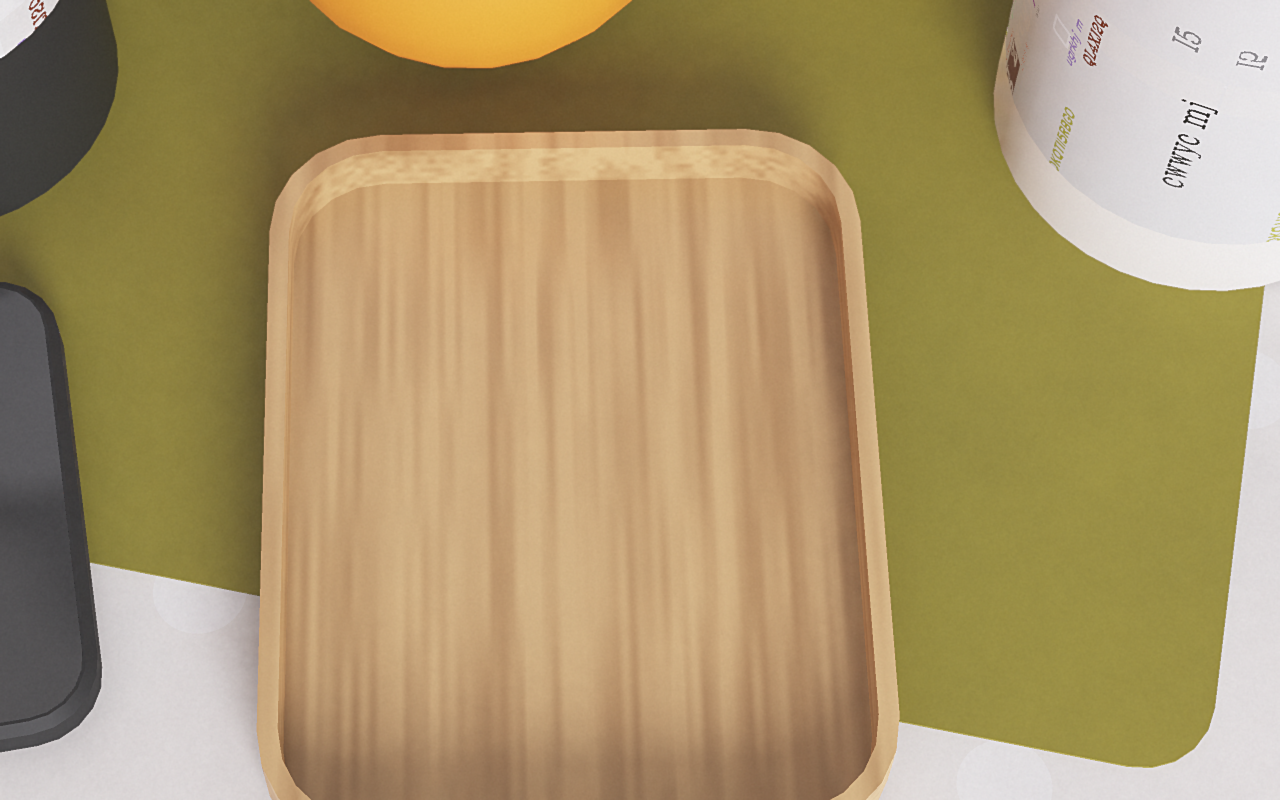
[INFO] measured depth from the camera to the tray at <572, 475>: 44.6 cm
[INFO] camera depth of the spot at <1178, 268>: 46.2 cm
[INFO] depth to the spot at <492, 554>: 43.9 cm
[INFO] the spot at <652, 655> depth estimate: 43.3 cm
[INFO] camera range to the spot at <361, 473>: 44.5 cm
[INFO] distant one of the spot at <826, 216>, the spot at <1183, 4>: The spot at <826, 216>
